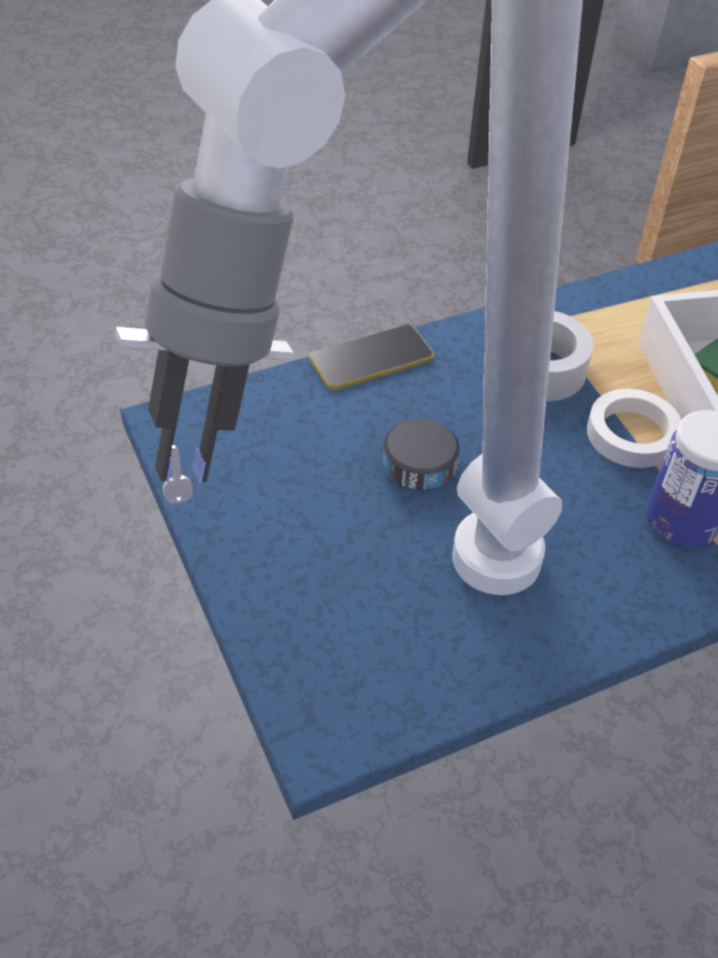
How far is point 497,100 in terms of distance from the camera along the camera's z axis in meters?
0.678

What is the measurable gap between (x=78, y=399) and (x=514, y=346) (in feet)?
5.570

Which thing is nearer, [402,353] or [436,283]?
[402,353]

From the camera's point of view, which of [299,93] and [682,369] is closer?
[299,93]

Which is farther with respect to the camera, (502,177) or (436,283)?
(436,283)

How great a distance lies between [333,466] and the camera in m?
1.196

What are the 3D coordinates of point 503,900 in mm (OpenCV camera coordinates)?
(225, 657, 1642)

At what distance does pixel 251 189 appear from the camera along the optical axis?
0.624 meters

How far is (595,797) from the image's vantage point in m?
1.759

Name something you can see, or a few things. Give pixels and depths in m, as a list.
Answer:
- phone (370,356): 1.309 m
- key (177,482): 0.747 m

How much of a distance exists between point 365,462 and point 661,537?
336 mm

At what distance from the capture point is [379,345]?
1324 mm

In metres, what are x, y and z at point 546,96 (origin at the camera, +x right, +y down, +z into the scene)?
(0.118, -0.240, 0.662)

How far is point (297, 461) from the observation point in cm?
119.9

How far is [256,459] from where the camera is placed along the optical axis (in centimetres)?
119.9

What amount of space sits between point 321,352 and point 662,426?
422mm

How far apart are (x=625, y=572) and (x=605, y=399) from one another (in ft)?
0.776

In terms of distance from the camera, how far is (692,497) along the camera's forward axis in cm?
107.1
